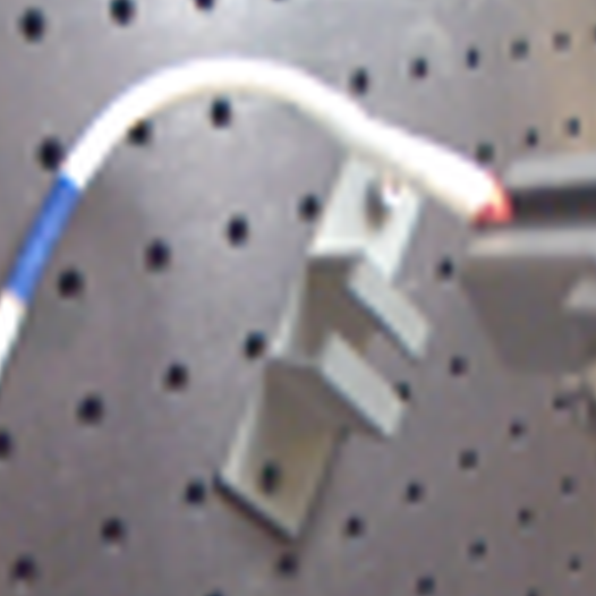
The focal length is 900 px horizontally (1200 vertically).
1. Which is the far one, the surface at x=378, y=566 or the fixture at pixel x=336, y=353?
The surface at x=378, y=566.
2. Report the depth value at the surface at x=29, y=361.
20.9 centimetres.
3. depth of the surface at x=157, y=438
22.9 centimetres.
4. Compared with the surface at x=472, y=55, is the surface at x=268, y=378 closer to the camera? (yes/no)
Yes.
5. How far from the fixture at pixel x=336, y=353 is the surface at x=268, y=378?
2.8 centimetres.
